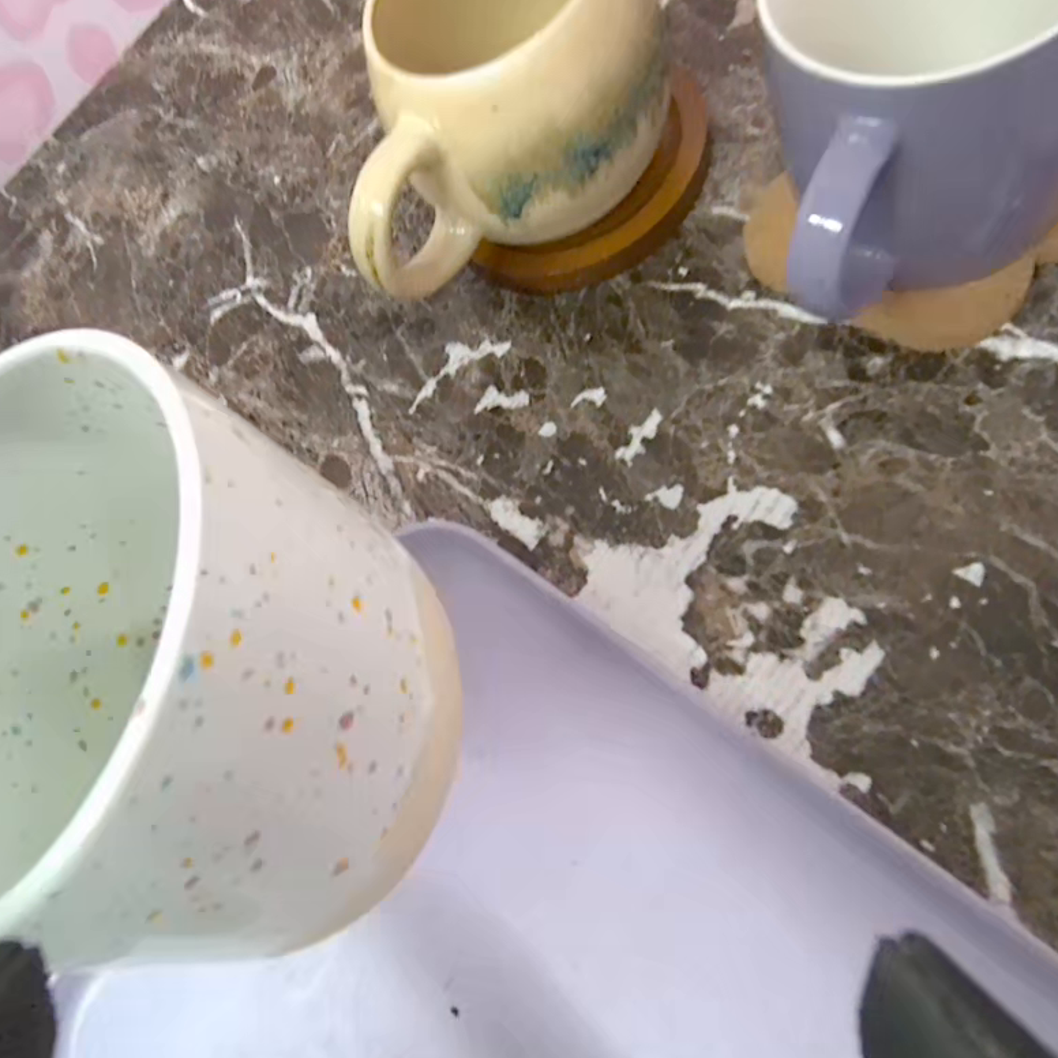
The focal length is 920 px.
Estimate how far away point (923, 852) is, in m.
0.230
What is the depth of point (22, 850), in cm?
16.9
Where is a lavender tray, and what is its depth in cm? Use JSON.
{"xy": [636, 923], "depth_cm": 24.6}
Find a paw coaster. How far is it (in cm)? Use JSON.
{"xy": [949, 306], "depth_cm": 28.1}
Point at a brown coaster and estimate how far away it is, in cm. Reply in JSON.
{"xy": [622, 228], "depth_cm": 34.0}
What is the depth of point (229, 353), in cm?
41.4
